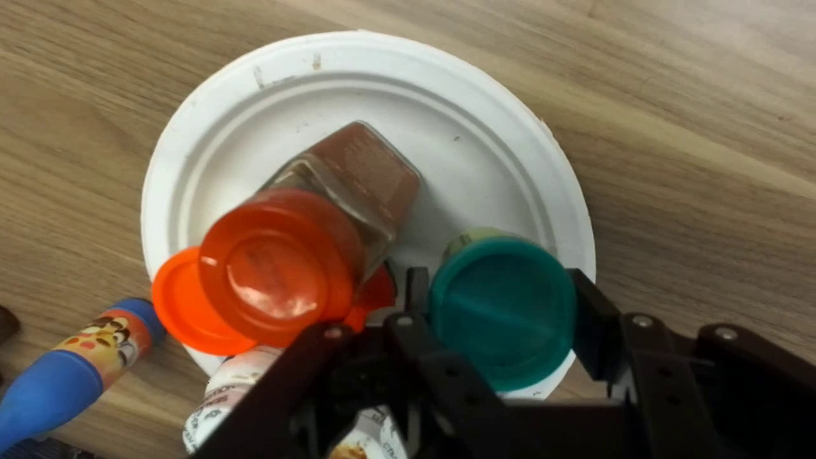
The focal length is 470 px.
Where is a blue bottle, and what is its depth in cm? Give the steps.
Position in the image: (64, 388)
Opposite edges: (54, 348), (93, 403)
Apparent size = sqrt((93 - 54)^2 + (403 - 348)^2) = 67 px
Real size ≈ 3.2 cm
Depth = focal length * real size / apparent size = 470 * 3.2 / 67 = 22.4 cm
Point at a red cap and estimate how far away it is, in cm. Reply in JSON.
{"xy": [274, 267], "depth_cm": 12.3}
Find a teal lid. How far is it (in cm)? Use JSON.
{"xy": [504, 312], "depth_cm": 15.6}
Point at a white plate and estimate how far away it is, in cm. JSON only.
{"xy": [504, 134], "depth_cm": 18.8}
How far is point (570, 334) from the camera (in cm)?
15.2
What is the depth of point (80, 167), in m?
0.24
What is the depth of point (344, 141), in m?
0.17
